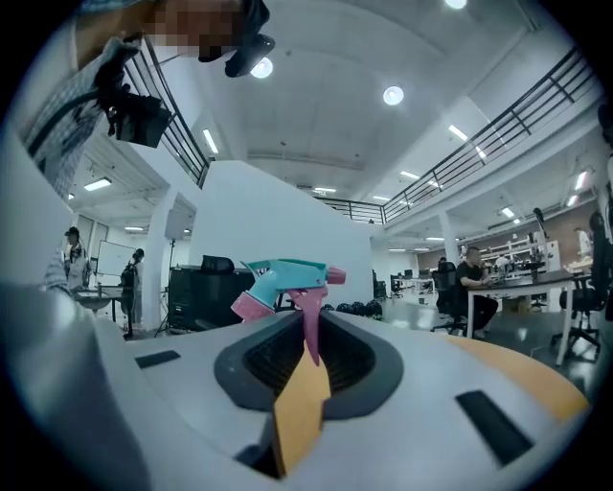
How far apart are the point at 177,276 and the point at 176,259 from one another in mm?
651

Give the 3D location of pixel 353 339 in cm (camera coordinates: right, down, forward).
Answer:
(2.4, 5.3, 6.7)

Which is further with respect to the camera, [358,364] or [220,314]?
[220,314]

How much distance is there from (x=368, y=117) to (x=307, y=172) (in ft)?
7.546

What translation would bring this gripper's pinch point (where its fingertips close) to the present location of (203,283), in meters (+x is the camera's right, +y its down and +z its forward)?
(-0.965, 0.324, 1.024)

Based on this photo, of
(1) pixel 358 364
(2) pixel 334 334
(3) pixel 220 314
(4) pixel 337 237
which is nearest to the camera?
(1) pixel 358 364

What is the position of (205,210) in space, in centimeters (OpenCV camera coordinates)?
(-176.5, -54.1, 212.2)

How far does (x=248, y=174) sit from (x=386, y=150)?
3.485 meters

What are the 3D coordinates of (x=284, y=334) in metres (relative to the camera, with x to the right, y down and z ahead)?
(-0.015, 0.056, 0.079)

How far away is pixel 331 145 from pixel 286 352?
4178mm

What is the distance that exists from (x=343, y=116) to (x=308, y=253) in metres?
3.036

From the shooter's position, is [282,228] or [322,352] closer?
[322,352]

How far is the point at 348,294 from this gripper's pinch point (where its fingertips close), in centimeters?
283.4

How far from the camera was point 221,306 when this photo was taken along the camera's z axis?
1.178 meters

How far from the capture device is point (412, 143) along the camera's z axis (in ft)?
9.132

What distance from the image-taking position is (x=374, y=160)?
3.619 m

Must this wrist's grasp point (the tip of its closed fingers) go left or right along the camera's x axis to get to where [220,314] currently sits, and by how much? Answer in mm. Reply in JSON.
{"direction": "left", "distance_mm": 825}

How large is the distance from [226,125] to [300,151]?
197.1 cm

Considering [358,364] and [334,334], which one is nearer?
[358,364]

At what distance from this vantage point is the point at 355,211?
15.852 feet

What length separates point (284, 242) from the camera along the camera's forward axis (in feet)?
8.044

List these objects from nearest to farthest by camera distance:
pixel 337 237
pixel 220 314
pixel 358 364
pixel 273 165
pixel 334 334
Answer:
pixel 358 364 → pixel 334 334 → pixel 220 314 → pixel 337 237 → pixel 273 165

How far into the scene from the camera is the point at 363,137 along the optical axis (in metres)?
2.993

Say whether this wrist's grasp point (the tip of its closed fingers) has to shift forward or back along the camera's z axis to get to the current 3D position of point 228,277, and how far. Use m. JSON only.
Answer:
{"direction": "forward", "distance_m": 1.192}

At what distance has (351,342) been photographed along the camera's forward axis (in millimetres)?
68

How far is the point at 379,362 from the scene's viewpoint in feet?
0.149

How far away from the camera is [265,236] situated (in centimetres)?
235.6
